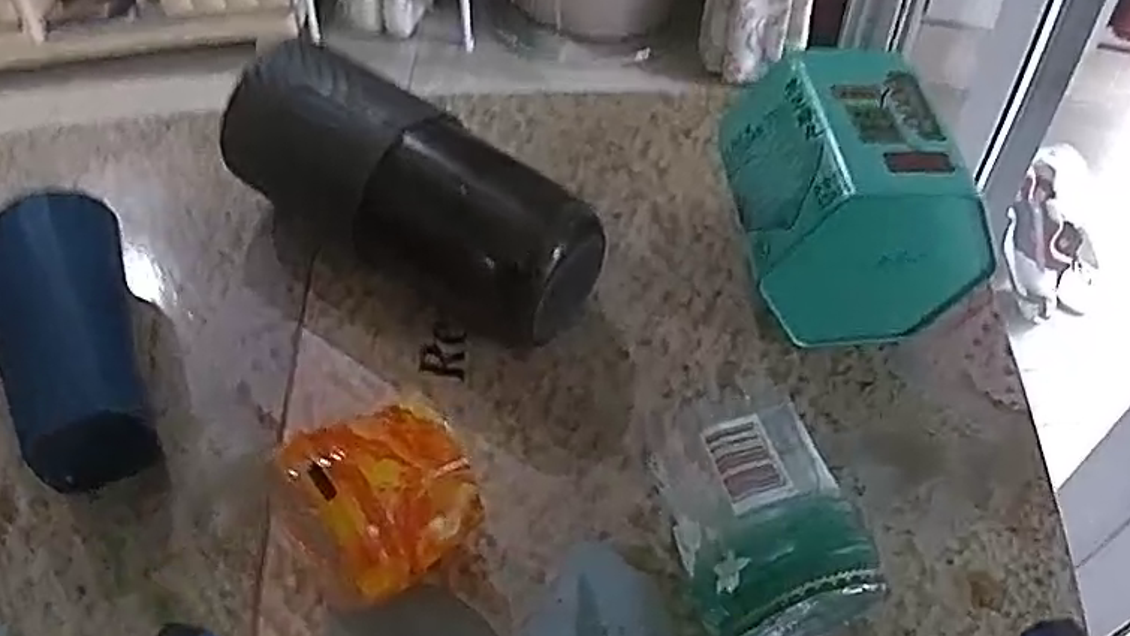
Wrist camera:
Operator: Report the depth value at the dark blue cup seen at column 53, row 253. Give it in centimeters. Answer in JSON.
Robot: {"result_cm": 32.3}
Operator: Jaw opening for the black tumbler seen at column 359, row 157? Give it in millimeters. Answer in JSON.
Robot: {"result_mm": 67}
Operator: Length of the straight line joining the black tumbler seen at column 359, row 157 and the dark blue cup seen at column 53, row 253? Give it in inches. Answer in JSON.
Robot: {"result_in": 5.4}
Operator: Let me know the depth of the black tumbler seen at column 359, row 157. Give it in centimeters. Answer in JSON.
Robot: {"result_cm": 35.3}
